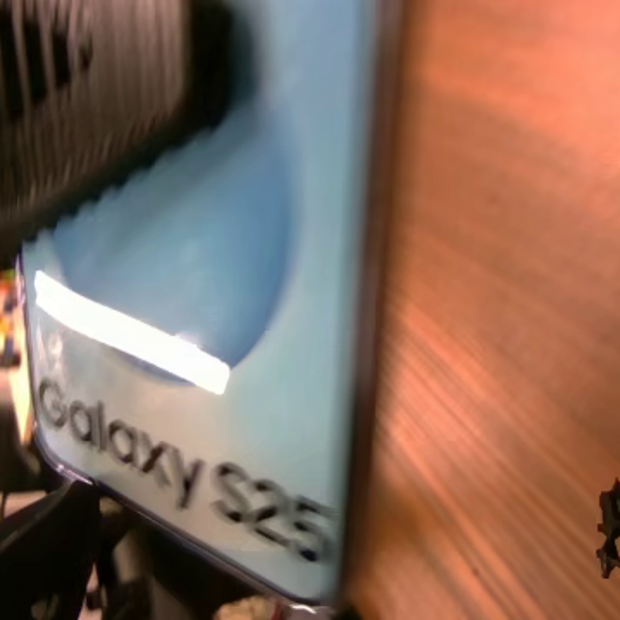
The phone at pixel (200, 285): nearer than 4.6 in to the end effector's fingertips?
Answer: Yes
